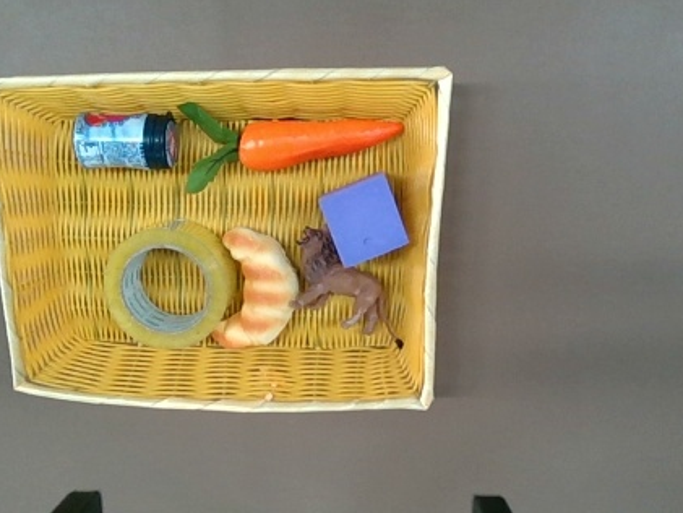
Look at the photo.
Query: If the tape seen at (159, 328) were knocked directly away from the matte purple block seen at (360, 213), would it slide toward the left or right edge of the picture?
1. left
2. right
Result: 1
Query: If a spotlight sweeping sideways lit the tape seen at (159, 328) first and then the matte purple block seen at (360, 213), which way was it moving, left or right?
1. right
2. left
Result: 1
